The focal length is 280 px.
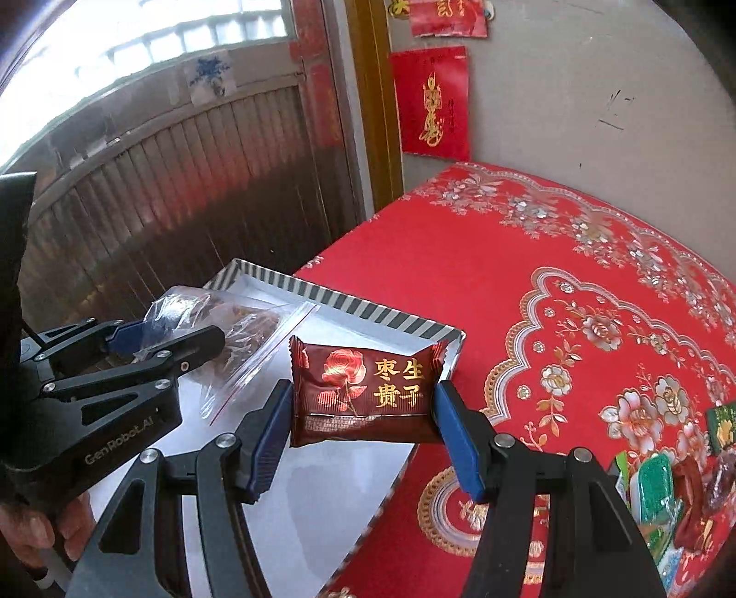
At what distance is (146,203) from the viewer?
0.283m

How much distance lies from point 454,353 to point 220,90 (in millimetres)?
453

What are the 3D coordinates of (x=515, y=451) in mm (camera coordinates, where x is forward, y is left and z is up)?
(66, -43, -41)

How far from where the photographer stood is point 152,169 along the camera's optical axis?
26.8 cm

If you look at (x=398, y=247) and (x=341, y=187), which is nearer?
(x=398, y=247)

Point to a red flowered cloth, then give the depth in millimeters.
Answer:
(575, 299), 221 millimeters

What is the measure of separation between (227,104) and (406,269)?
0.369 m

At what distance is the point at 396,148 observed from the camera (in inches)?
23.12

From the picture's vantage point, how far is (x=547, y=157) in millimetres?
399

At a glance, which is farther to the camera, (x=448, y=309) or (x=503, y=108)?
(x=503, y=108)

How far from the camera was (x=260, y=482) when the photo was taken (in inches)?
2.58

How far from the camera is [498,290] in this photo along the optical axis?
24.3 centimetres

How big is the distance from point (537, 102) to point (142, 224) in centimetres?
67.9

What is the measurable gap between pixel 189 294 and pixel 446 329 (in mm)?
169

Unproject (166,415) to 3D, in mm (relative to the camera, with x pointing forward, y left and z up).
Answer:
(80, 73, -39)

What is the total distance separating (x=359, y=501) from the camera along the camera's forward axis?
137 mm

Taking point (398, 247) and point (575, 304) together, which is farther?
point (398, 247)

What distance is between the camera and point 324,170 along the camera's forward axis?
20.70 inches
